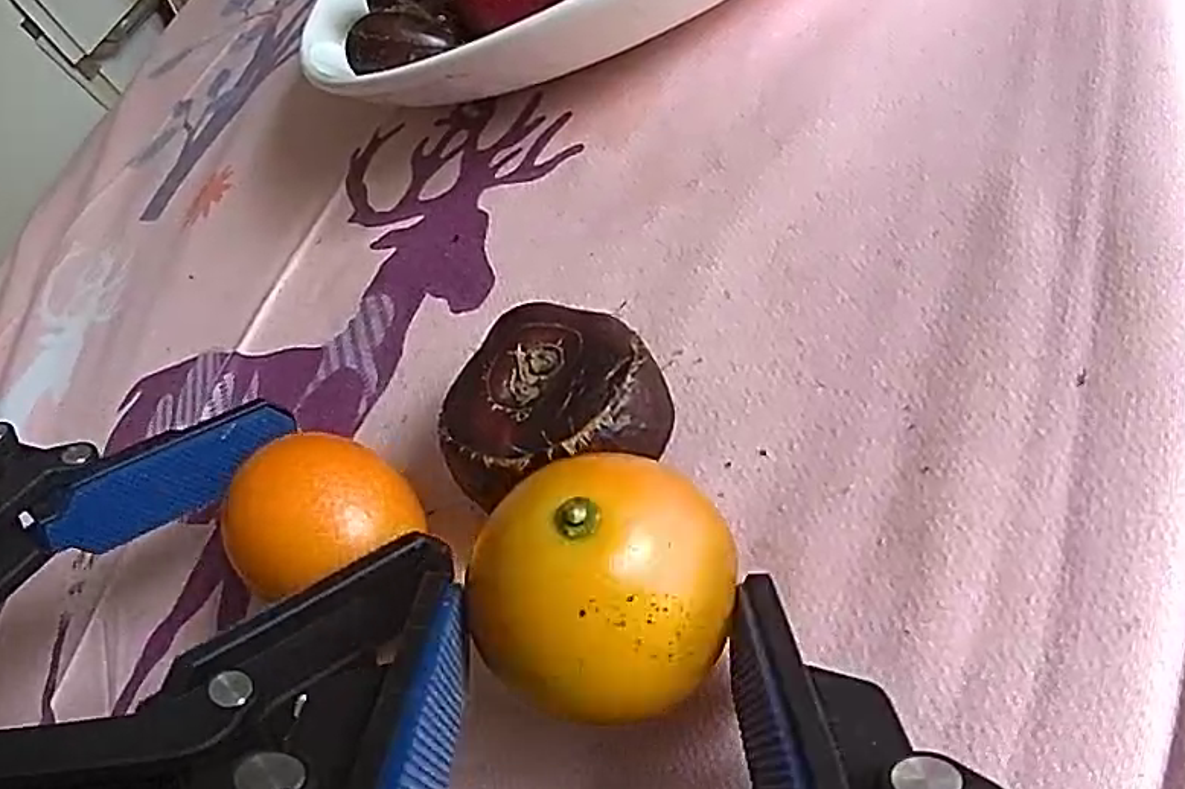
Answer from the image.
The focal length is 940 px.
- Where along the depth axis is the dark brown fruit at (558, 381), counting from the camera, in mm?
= 160
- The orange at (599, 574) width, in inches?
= 1.3
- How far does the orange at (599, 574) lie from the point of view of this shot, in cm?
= 10.7
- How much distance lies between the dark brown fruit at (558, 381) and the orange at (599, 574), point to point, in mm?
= 58
